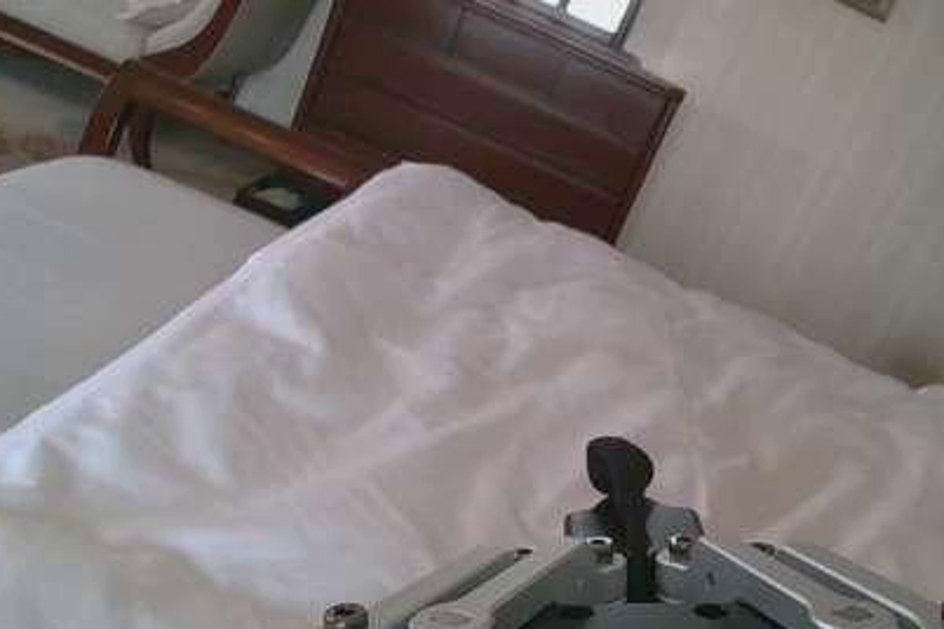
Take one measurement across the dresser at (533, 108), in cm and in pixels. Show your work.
Physical span ~ 114.2 cm
Endpoints: (325, 33), (654, 153)
Apparent span = sqrt((654 - 325)**2 + (153 - 33)**2) = 350 px
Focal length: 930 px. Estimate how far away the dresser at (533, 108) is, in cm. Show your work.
Depth = focal length * physical span / apparent span = 930 * 114.2 / 350 = 303.4 cm
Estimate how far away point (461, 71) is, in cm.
302.0
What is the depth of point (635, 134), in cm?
308.5
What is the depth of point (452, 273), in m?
1.163
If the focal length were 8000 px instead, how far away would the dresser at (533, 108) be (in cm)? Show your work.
Depth = focal length * physical span / apparent span = 8000 * 114.2 / 350 = 2610.3 cm
